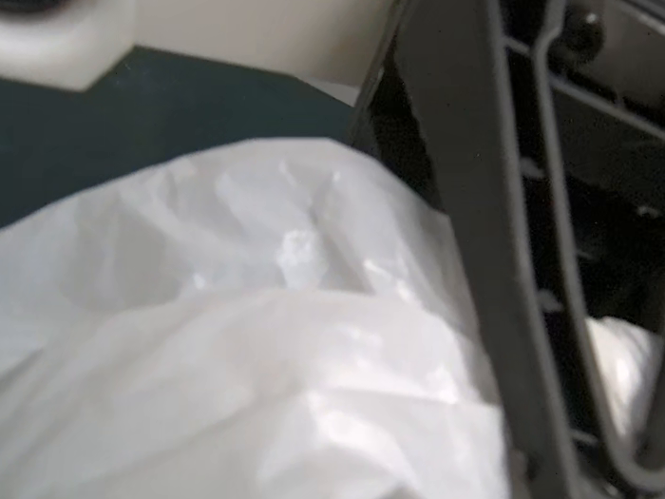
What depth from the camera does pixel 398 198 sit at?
0.285 feet

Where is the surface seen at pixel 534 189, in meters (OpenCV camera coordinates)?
(0.024, -0.006, 0.075)

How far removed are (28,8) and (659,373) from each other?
3.73 inches

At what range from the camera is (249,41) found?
109 millimetres

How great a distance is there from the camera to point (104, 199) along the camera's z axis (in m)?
0.088

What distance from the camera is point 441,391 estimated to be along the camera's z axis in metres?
0.070

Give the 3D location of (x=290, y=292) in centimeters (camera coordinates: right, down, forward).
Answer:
(-0.5, 0.5, 7.5)

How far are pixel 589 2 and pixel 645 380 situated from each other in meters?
0.047

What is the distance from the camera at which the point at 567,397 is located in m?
0.067

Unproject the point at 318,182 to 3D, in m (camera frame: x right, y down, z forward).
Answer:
(-0.001, -0.008, 0.085)

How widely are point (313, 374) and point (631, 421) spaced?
0.039 m

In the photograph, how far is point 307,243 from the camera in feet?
0.265

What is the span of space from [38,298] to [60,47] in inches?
1.30

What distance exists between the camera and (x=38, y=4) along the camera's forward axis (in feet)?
0.307

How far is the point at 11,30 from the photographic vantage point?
94 mm

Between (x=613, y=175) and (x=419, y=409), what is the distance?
4.8 cm

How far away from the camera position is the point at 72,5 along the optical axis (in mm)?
93
